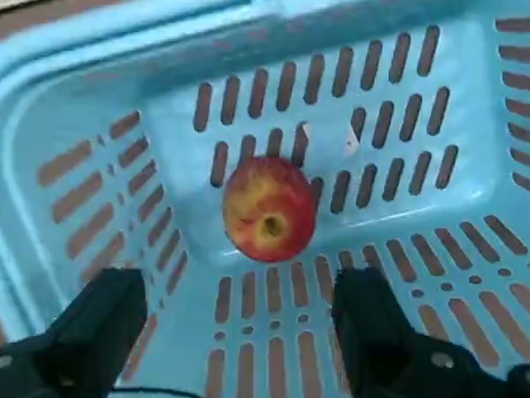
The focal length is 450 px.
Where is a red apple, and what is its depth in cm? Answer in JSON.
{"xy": [268, 208], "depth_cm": 29.7}
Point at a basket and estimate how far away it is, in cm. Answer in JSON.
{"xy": [38, 87], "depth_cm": 17.3}
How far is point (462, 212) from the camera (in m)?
0.354
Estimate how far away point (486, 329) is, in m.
0.249
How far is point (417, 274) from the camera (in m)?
0.304
